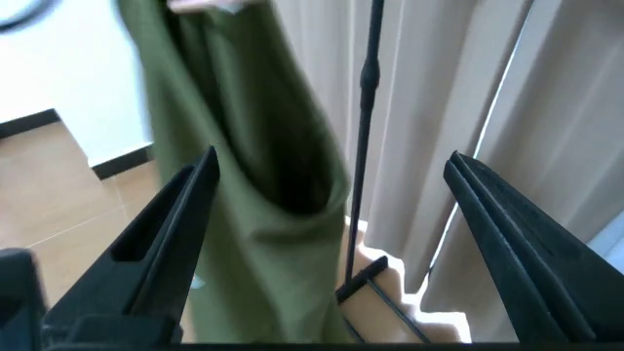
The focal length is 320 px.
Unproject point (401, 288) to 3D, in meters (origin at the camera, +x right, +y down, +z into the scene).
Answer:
(0.318, 0.393, 1.107)

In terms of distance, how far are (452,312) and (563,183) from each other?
633 millimetres

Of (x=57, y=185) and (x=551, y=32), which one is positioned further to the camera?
(x=57, y=185)

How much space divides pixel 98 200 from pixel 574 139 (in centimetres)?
182.2

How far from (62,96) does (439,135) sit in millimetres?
1584

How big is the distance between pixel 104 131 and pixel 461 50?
1.670 meters

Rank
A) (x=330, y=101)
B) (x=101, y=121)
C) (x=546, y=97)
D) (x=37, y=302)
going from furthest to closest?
1. (x=101, y=121)
2. (x=330, y=101)
3. (x=546, y=97)
4. (x=37, y=302)

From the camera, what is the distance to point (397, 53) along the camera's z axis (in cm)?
67.5

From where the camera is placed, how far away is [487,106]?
57.5cm

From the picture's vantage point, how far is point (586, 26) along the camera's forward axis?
1.363 ft

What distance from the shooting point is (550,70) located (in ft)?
1.551

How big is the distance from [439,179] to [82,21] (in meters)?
1.511

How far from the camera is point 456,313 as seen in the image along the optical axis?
977 mm

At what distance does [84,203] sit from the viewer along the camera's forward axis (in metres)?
1.551

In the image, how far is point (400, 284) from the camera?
111.6cm

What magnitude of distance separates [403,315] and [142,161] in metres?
1.532

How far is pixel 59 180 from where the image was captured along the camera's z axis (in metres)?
1.684

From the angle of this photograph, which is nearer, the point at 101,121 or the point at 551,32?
the point at 551,32

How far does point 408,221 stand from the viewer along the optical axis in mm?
945

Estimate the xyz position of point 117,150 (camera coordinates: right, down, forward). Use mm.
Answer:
(-1036, -139, 1674)

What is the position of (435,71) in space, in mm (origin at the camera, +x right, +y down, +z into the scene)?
(243, -205, 613)

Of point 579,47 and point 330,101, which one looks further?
point 330,101

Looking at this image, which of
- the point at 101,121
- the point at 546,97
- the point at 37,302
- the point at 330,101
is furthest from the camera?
the point at 101,121
